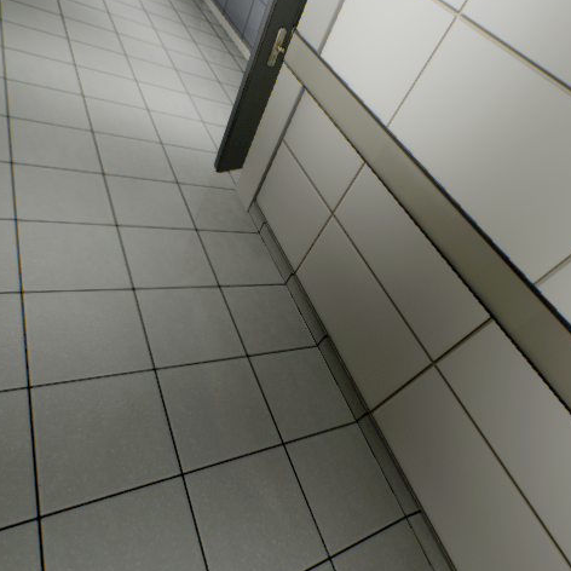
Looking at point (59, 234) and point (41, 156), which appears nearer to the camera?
point (59, 234)

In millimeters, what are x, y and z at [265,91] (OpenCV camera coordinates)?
(-148, -1384, 2887)

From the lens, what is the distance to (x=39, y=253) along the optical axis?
1.96 m

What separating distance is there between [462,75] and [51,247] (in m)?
2.07

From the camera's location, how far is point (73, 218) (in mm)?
2218

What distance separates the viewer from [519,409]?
1.42 metres

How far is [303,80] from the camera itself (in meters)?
2.36

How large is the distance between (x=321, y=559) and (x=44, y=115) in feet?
10.4

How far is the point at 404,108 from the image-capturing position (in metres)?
1.84

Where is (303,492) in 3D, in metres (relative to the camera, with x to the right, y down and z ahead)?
(0.08, 0.94, 1.69)

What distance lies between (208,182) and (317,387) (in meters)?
1.83

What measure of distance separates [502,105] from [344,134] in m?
0.79

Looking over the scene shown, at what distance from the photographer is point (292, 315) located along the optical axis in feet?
8.01

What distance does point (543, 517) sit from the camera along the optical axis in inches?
53.1

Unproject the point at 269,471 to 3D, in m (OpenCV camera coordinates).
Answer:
(-0.08, 0.84, 1.69)

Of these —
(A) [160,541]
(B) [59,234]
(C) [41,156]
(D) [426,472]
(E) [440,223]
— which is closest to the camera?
(A) [160,541]

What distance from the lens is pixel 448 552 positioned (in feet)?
5.43

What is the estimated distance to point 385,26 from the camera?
1924 millimetres

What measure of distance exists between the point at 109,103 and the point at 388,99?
94.2 inches

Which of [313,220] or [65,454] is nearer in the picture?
[65,454]

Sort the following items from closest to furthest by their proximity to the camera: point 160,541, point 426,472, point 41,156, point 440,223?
point 160,541 → point 440,223 → point 426,472 → point 41,156

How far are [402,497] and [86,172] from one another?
265 cm

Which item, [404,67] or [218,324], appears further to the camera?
[218,324]
